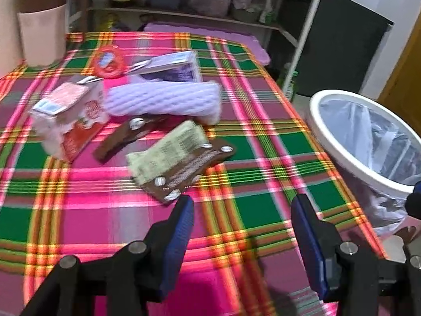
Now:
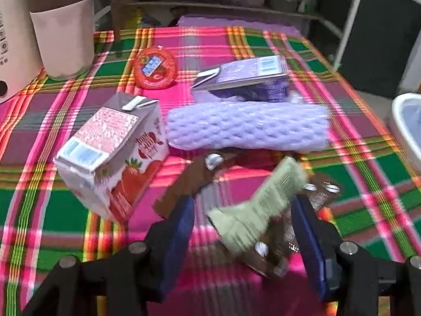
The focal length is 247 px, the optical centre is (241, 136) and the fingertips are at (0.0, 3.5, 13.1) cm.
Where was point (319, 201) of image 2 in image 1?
[210, 155]
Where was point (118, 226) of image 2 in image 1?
[67, 164]
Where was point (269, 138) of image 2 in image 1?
[172, 105]
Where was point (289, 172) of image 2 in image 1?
[188, 132]
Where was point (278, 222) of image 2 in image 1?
[176, 166]
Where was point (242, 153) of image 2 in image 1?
[158, 119]
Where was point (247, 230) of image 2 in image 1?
[149, 167]
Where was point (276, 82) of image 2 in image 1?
[184, 67]
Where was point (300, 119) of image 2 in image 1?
[194, 92]
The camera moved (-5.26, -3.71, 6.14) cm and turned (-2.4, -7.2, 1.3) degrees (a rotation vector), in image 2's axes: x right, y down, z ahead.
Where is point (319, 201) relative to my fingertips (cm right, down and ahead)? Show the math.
Same point in image 1: (210, 155)
Lens distortion: too large to triangulate
Depth by eye ≈ 16.2 cm
Right of the camera ≈ 5.5 cm
Down from the camera ≈ 4.5 cm
From the fingertips = (right, down, depth) - fingertips = (5.5, 4.5, 16.2) - (0.0, 3.5, 13.1) = (5.5, 1.0, 3.1) cm
Between the fingers? no
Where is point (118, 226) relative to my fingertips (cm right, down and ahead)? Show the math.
Same point in image 1: (67, 164)
Lens distortion: large, but it mostly cancels out here
Without the rotation = (67, 164) rotated by (2.4, 7.2, -1.3) degrees = (111, 155)
Shift in y = 155 - 226 = -71 px
Pixels from centre = 155 - 136 = 19 px
Depth = (focal length * move down - pixels from centre * move ahead) / shift = (247 * (-3.71) - 19 * 6.14) / (-71) = (-916.37 - 116.66) / (-71) = -1033.03 / (-71) = 14.5 cm
Right of the camera ≈ -8.4 cm
Down from the camera ≈ 6.1 cm
From the fingertips = (right, down, depth) - fingertips = (-8.4, 6.1, 14.5) - (0.0, 3.5, 13.1) = (-8.4, 2.6, 1.4) cm
Between the fingers? no
